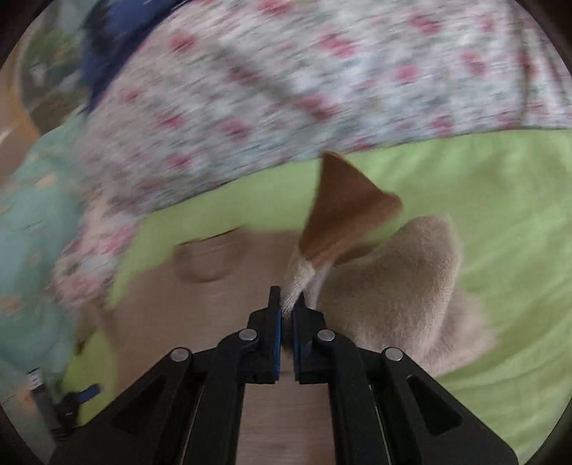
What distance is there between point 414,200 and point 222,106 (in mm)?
304

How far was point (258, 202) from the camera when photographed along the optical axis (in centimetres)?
31.2

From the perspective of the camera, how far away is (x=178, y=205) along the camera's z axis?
1.367ft

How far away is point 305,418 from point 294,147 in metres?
0.361

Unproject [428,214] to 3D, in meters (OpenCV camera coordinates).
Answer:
(0.148, -0.023, 0.189)

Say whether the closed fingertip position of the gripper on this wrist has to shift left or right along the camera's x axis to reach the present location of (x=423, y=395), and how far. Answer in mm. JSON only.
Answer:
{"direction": "right", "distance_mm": 44}

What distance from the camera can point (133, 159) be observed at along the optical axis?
1.231ft

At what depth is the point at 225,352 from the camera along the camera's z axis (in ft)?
0.213

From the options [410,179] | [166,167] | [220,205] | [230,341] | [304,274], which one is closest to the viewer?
[230,341]

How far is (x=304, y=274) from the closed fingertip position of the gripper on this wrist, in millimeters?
23

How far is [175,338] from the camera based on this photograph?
244 millimetres

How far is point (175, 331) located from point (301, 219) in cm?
22.1

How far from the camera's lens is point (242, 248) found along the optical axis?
0.272m

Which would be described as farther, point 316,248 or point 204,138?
point 204,138

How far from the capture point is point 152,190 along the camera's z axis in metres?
0.445

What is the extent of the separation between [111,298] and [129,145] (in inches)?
13.67

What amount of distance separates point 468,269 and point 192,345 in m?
0.303

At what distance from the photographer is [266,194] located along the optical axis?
31.3 cm

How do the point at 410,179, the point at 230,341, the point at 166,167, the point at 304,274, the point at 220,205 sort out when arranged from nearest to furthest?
the point at 230,341
the point at 304,274
the point at 410,179
the point at 220,205
the point at 166,167

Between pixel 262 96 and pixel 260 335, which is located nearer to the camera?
pixel 260 335

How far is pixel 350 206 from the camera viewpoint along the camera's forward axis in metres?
0.116

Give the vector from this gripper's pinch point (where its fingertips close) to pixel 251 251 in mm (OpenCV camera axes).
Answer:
(-40, -19, 133)

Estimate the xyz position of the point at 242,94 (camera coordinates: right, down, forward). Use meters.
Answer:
(-0.062, -0.213, 0.278)

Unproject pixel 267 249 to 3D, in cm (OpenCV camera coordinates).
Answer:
(-1.8, 1.4, 25.0)

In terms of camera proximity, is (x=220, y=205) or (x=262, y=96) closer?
(x=262, y=96)

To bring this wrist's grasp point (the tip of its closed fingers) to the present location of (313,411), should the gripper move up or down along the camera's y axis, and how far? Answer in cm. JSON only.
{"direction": "down", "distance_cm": 11.1}

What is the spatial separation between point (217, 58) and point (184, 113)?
0.115 meters
